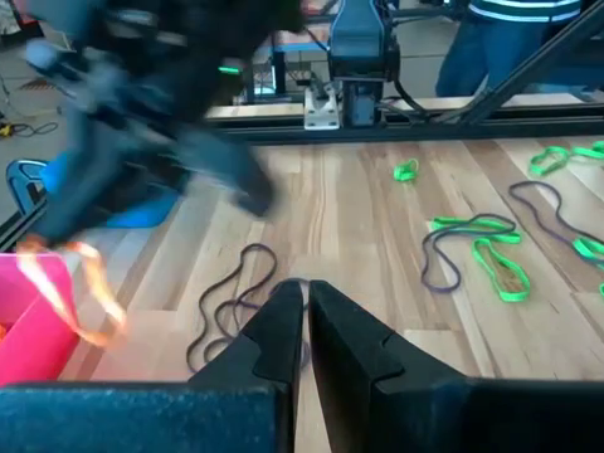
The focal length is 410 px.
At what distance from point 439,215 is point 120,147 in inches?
13.02

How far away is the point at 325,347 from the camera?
0.277 ft

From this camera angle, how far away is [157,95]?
0.195 meters

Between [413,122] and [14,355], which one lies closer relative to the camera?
[14,355]

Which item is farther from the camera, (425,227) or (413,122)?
(413,122)

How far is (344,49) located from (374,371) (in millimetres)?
517

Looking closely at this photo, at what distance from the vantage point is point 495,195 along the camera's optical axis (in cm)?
45.6

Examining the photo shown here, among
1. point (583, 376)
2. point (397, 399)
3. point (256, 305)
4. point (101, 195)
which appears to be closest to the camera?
point (397, 399)

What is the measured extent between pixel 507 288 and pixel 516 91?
332 mm

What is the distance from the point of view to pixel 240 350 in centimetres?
6.6

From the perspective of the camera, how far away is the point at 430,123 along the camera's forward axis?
58.1cm

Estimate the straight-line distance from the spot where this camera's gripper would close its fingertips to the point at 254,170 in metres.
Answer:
0.083

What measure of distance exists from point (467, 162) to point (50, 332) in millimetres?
482

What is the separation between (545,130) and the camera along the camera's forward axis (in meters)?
0.572

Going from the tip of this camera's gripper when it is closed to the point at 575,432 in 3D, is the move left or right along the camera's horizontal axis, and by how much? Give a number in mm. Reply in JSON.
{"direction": "right", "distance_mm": 23}

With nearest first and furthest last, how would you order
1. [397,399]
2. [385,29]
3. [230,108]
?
1. [397,399]
2. [385,29]
3. [230,108]

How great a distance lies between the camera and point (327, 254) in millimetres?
382

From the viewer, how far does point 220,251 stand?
390 mm

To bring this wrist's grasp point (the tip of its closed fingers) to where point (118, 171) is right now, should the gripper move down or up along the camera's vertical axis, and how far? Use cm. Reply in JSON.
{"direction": "up", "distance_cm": 4.8}

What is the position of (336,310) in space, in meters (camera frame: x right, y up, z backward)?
(0.007, -0.018, -0.086)

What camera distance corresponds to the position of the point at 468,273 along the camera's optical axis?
355 mm

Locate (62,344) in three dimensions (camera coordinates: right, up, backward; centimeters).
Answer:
(-17.1, -8.4, -27.6)

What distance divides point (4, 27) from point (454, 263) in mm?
5456

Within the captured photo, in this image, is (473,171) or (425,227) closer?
(425,227)

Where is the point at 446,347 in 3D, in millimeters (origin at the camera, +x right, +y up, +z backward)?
(100, -85, -292)

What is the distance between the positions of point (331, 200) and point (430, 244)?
0.401ft

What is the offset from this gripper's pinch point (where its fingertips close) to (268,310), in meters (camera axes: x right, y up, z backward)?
(-0.009, 0.003, 0.025)
